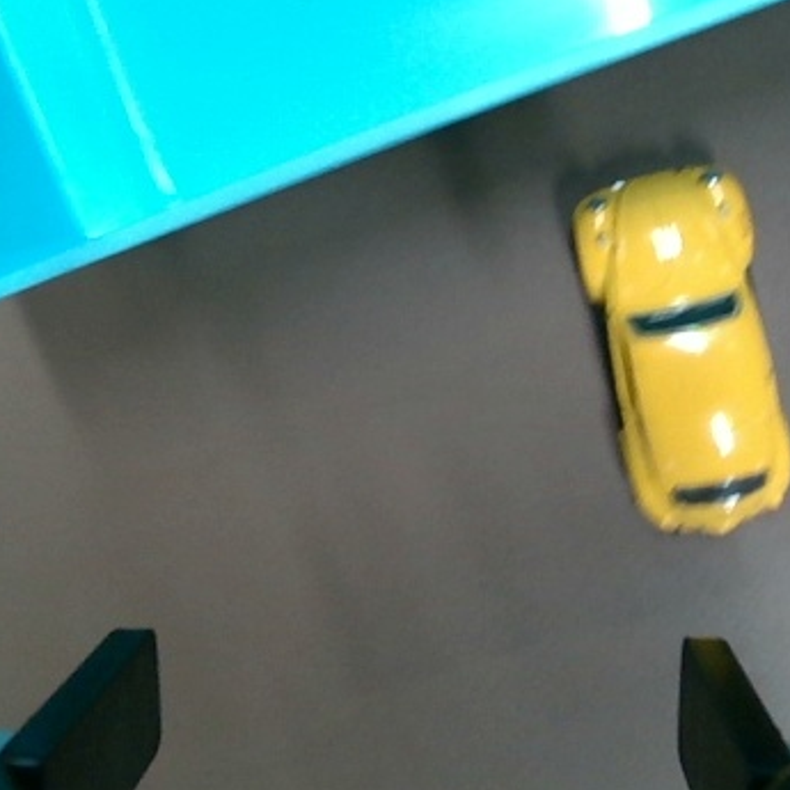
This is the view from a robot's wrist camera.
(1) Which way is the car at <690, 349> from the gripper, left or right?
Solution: Right.
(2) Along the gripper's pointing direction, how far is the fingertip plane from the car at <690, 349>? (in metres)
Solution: 0.078 m more.
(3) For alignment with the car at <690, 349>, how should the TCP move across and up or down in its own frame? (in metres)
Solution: It's 0.067 m right and 0.056 m up.
